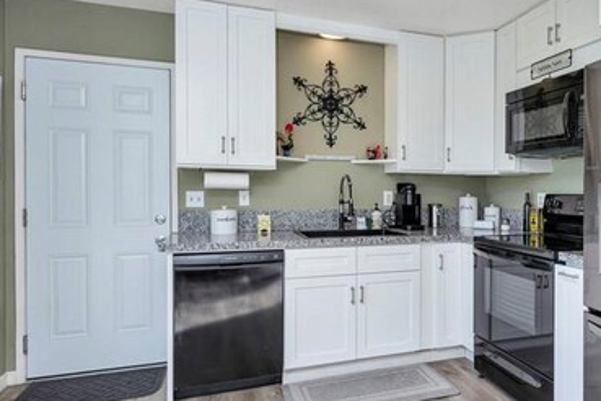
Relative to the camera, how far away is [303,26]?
125 inches

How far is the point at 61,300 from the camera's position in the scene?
10.7 ft

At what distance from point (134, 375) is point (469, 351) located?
2247 millimetres

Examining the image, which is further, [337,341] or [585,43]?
[337,341]

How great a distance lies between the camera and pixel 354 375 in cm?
293

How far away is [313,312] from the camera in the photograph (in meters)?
2.87

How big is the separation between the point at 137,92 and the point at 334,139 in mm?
1393

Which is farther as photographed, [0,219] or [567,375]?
[0,219]

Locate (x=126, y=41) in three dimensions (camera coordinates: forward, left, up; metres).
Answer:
(3.28, 1.12, 1.06)

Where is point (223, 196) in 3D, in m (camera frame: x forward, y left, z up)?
(3.40, 0.51, 0.03)

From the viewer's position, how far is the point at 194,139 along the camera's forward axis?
9.82 feet

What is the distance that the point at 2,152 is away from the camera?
315 centimetres

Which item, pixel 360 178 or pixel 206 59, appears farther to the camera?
pixel 360 178

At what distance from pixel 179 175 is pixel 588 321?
2.68 m

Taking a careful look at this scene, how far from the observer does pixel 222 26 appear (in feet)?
9.85

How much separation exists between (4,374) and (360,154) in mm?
2694

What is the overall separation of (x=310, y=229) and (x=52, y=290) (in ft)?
5.52

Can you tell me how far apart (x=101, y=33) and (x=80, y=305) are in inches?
70.1

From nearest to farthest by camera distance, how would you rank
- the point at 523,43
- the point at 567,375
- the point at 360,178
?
the point at 567,375 < the point at 523,43 < the point at 360,178

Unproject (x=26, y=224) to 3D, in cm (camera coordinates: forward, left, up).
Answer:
(322, 166, -14)

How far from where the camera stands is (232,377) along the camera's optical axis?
2.82 meters

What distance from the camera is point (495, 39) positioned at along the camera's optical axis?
3126 mm

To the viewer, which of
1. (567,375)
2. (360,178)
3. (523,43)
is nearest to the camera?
(567,375)
